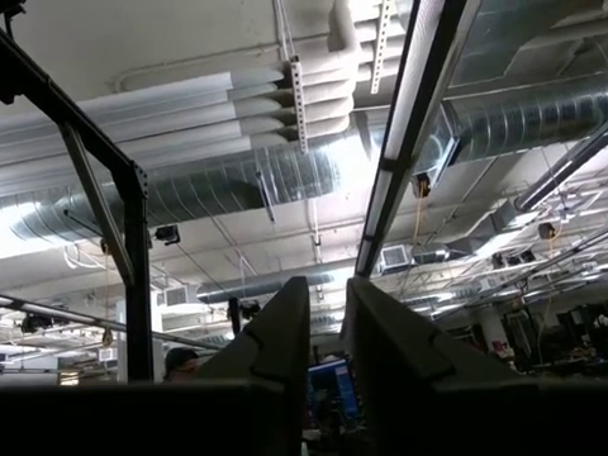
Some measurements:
- What's the camera's distance to pixel (184, 107)?
- 1.86 meters.
- Does the camera see pixel (161, 66) from a shorter distance than pixel (324, 303)? Return a boolean.
- True
- Compute the depth of pixel (96, 75) in camera coordinates.
- 2.24 meters.
- Work out whether pixel (321, 155) or pixel (164, 110) is the more distant one.
- Pixel (321, 155).
- Can you tell how far pixel (432, 185) is from the camera?
- 3.49 meters.
- I'm wondering how far pixel (432, 185) is from pixel (324, 303).
- 2.76 meters.
